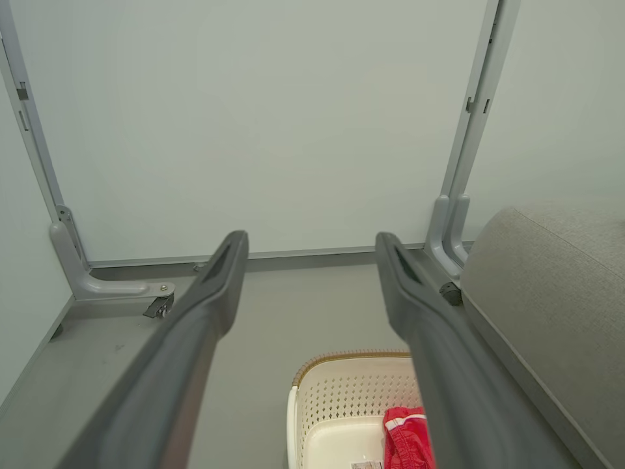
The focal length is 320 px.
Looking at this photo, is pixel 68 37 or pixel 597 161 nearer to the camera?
pixel 68 37

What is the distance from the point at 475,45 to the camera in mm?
704

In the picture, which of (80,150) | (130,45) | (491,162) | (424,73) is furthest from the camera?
(491,162)

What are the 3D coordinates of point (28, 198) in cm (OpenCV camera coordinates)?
(-49.2, -6.2, 52.0)

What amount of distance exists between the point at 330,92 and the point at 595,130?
0.77 m

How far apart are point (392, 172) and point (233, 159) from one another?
1.313 ft

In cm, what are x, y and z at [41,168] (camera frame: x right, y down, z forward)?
(-49.9, -12.2, 55.5)

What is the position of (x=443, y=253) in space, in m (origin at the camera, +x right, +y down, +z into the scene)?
(0.369, 0.054, 0.910)

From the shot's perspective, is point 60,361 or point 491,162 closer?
point 60,361

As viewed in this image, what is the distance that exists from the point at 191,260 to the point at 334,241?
38.6 centimetres

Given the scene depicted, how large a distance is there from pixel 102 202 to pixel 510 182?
1.06m

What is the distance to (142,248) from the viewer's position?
0.78 meters

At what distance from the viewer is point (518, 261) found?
1.850ft

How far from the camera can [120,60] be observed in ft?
1.89

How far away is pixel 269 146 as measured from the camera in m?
0.72

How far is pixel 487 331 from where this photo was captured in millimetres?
639

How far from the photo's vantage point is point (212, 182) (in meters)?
0.73

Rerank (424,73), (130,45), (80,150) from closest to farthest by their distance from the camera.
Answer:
(130,45)
(80,150)
(424,73)

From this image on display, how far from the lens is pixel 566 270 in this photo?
48.9 centimetres

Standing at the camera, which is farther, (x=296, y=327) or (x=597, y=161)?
(x=597, y=161)

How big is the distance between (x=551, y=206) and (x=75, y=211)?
982mm

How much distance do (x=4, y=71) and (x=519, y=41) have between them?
1011 mm

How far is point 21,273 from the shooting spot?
50.2 centimetres
